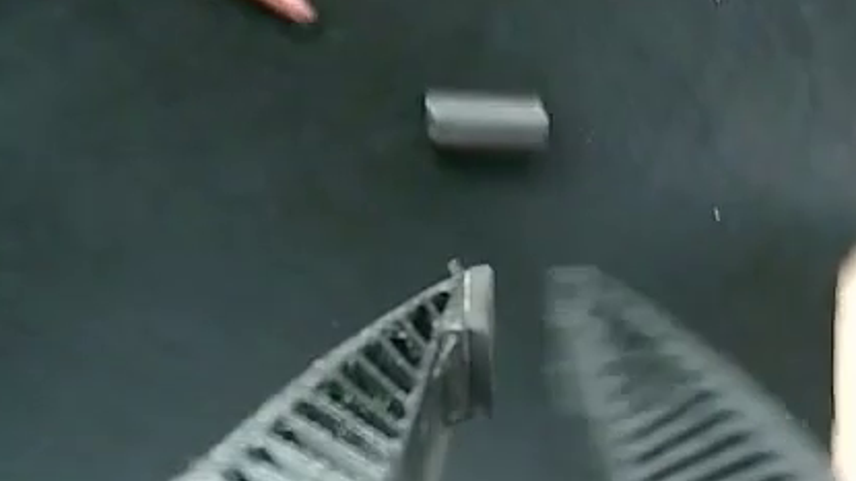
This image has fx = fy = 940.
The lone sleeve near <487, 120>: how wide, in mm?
18 millimeters
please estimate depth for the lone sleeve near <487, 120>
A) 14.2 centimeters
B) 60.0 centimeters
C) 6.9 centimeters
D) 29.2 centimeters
D
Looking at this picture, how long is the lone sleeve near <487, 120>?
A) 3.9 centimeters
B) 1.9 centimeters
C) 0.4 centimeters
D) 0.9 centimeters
A
